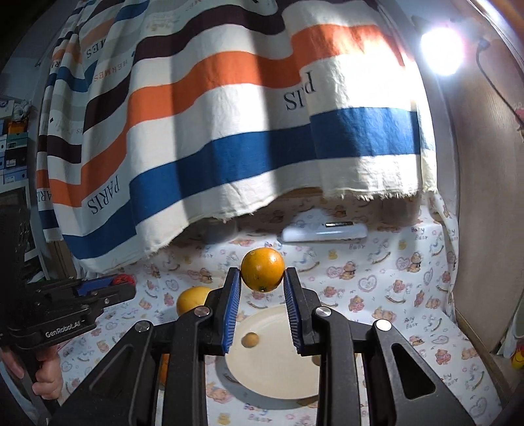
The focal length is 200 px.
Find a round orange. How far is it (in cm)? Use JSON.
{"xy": [262, 269], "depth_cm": 11.4}
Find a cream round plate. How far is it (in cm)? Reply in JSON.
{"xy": [275, 370], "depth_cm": 22.0}
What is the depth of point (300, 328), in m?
0.07
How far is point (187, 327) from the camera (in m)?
0.06
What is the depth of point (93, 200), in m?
0.33
